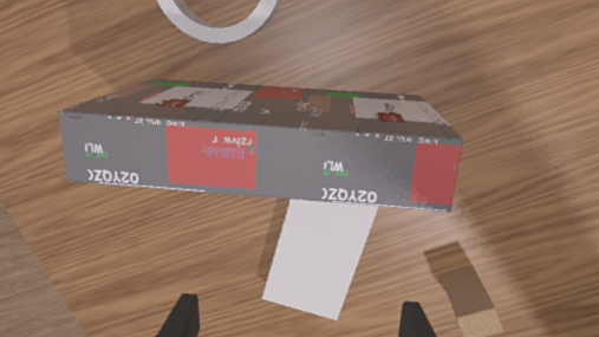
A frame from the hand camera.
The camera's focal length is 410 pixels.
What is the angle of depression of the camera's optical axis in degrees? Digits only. 68
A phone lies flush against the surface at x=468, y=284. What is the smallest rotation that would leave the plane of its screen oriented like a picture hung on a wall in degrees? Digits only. 0
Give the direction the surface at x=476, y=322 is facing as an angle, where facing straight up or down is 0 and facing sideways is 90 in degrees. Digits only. 0
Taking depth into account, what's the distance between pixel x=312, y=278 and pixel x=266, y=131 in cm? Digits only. 19.4
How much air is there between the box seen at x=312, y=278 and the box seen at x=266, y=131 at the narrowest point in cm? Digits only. 1.1
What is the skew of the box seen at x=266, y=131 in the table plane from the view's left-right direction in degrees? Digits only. 3
